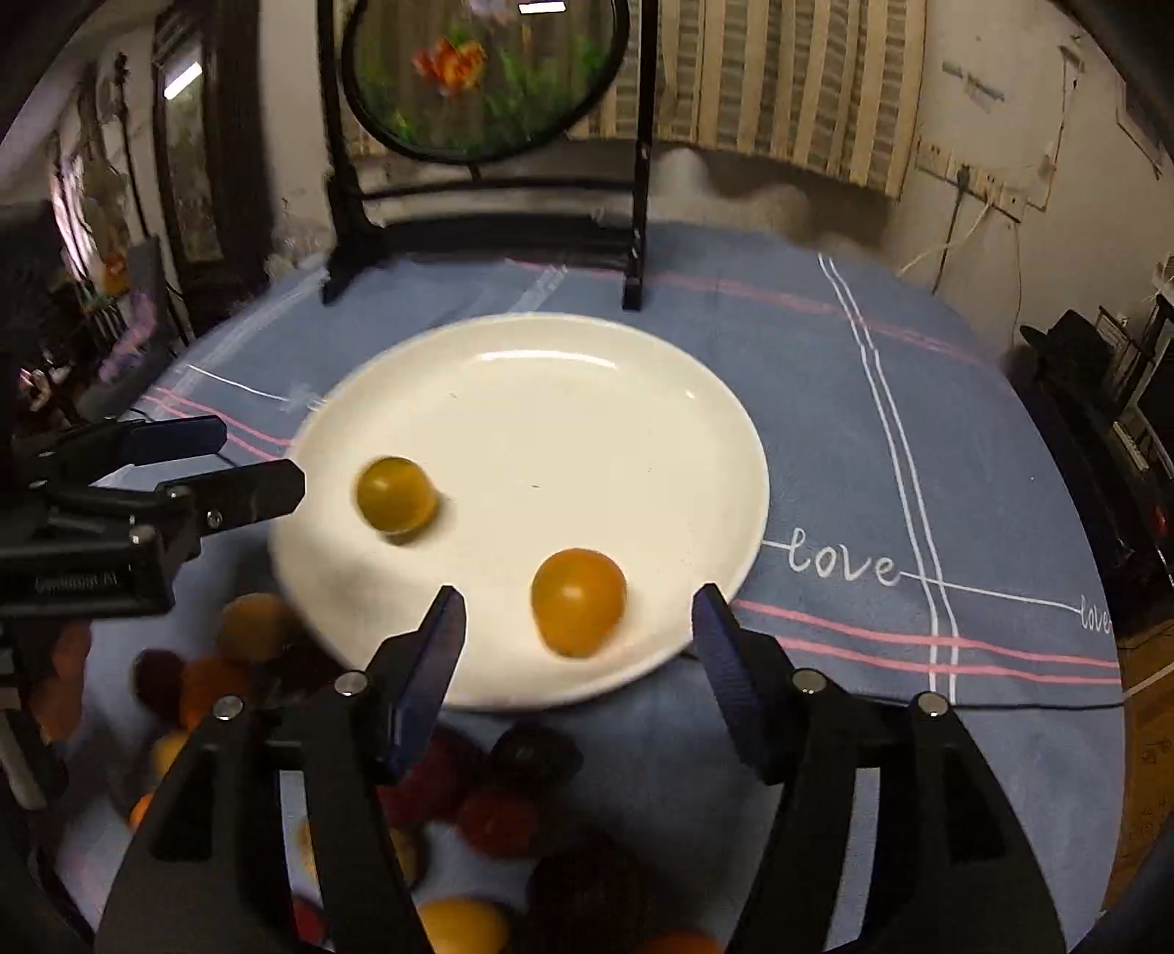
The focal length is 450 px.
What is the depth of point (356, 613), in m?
0.18
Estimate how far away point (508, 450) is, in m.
0.26
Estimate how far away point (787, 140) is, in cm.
66.5
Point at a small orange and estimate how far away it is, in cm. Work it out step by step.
Location: (577, 591)
Opposite edges: (546, 643), (605, 555)
Apparent span = √((605 - 546)² + (643 - 555)²) = 106 px
Physical span ≈ 4.1 cm
Depth = focal length · physical span / apparent span = 450 · 4.1 / 106 = 17.4 cm
